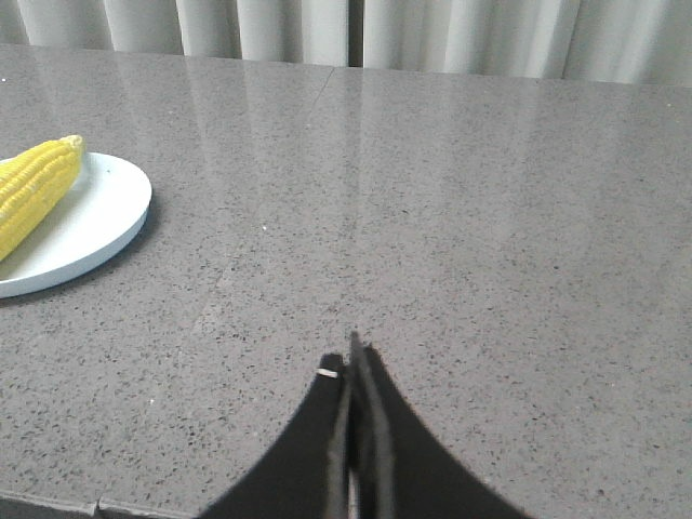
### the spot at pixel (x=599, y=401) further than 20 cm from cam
yes

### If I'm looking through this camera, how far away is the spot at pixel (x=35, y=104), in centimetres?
about 61.7 cm

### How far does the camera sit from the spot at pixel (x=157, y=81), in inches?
about 26.7 in

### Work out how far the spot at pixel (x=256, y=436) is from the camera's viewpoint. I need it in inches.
about 10.8 in

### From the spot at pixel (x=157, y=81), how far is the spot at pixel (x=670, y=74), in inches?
about 26.2 in

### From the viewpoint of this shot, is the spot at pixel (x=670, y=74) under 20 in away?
no

